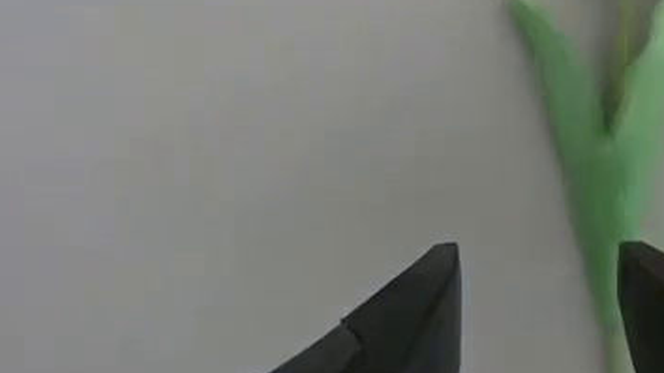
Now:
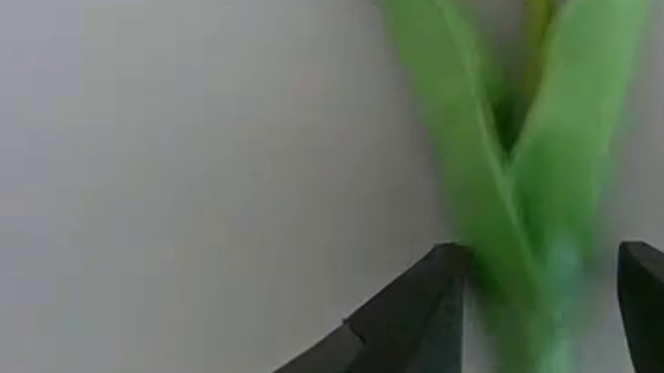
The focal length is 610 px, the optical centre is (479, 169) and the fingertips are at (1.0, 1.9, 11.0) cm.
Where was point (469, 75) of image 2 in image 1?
[584, 98]
